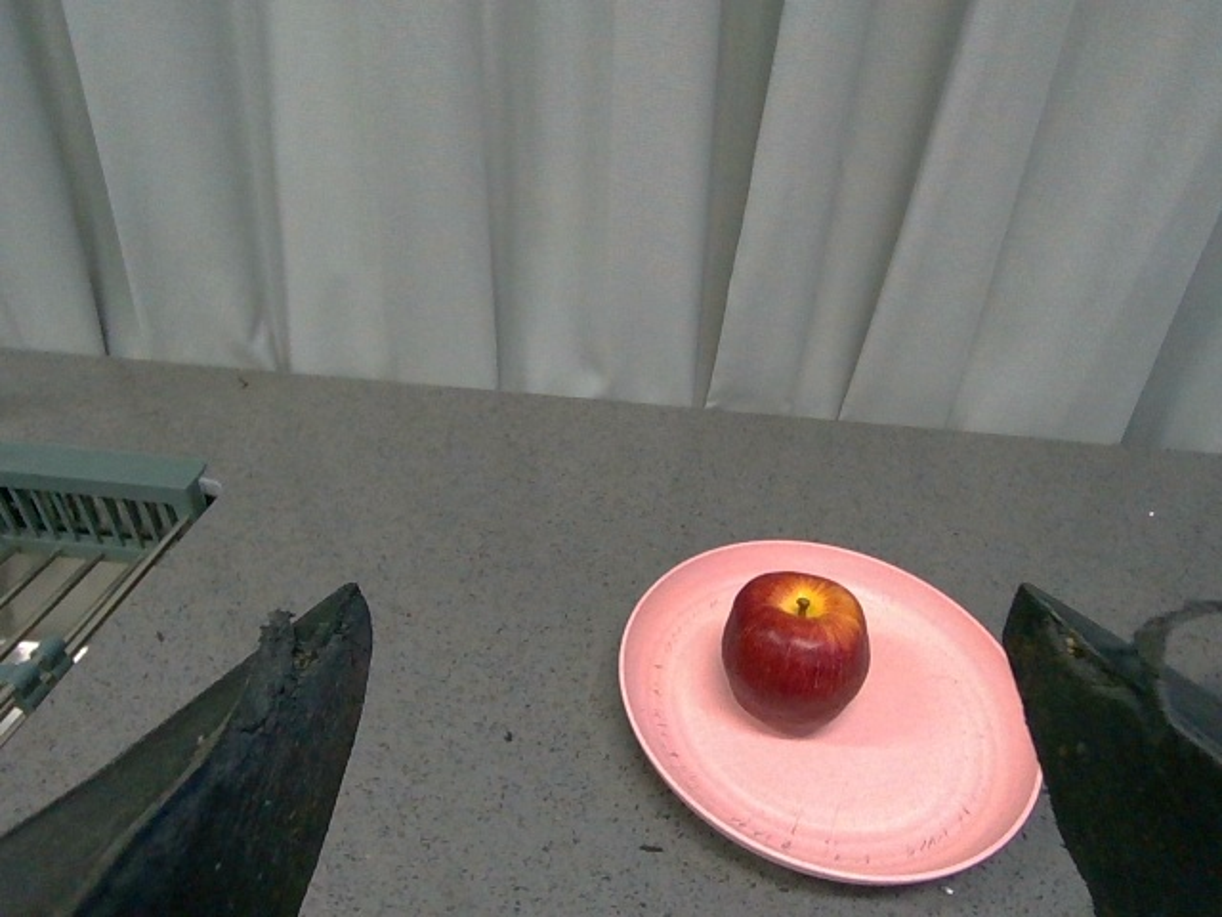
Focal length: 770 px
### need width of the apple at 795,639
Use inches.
2.9 inches

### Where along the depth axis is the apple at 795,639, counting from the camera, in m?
0.377 meters

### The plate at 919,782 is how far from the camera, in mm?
393 millimeters

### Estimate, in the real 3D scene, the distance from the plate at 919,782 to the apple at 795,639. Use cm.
10.6 centimeters

